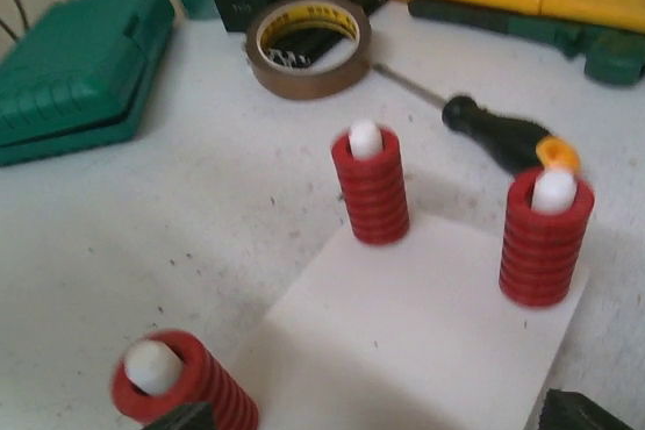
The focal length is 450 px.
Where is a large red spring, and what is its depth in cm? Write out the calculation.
Pixel: (540, 249)
Endpoints: (504, 229), (579, 248)
Size in the image = √((579 - 504)² + (248 - 229)²) = 77 px
Real size ≈ 2.7 cm
Distance from the camera = focal length · real size / size in the image = 450 · 2.7 / 77 = 15.8 cm
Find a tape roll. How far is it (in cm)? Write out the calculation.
Pixel: (291, 15)
Endpoints: (245, 47), (368, 47)
Size in the image = 368 - 245 = 123 px
Real size ≈ 9.4 cm
Distance from the camera = focal length · real size / size in the image = 450 · 9.4 / 123 = 34.4 cm
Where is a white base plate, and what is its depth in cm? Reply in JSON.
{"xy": [396, 356], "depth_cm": 18.6}
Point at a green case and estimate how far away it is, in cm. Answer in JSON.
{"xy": [79, 98], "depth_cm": 30.8}
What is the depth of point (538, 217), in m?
0.154
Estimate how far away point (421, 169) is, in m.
0.278
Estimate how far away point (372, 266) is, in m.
0.217
